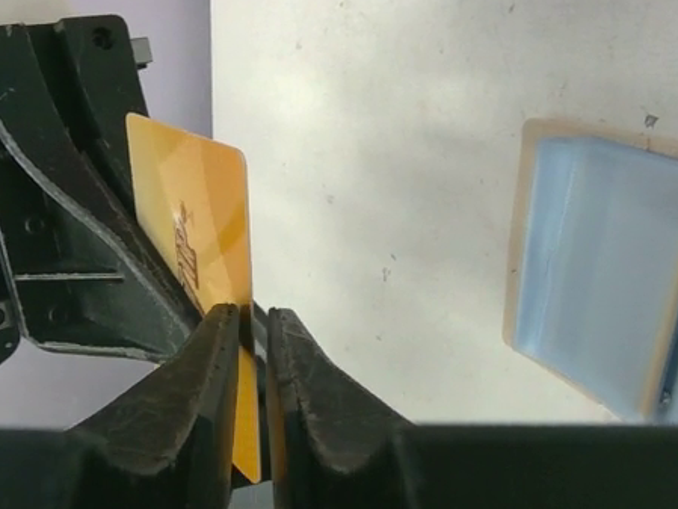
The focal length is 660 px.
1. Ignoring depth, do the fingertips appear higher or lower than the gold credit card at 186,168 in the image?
The fingertips are lower in the image.
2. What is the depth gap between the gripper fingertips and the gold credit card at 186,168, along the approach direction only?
Along the tool axis, the gold credit card at 186,168 sits beyond the tool tip by 0.029 m.
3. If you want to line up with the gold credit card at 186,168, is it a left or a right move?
Relative to the gripper, the gold credit card at 186,168 is on the left.
